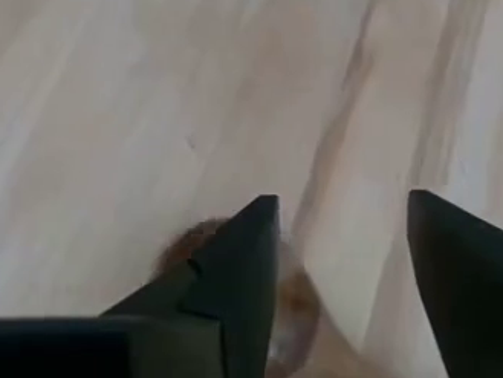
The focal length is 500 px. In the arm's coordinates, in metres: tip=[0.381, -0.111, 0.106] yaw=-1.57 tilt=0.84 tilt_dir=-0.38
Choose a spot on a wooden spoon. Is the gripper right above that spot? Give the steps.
Wooden spoon: at (314, 357)
Spot straight below the gripper: (216, 269)
Gap right in the image ~ 0.037 m
Gap up in the image ~ -0.033 m
Image right, in the arm's axes = (cos(yaw), sin(yaw)) = (cos(-1.57), sin(-1.57)) = (0.001, -1.000)
Image up, in the arm's axes = (-sin(yaw), cos(yaw)) = (1.000, 0.001)
Move = gap right * image right + gap up * image up = 0.037 * (0.001, -1.000) + (-0.033) * (1.000, 0.001) = (-0.033, -0.037) m
Target = tip + move = (0.381, -0.111) + (-0.033, -0.037) = (0.348, -0.148) m
Length of the move = sqrt((-0.033)**2 + (-0.037)**2) = 0.050 m
Lined up (within 0.02 m)? 0.050 >= 0.02, so no
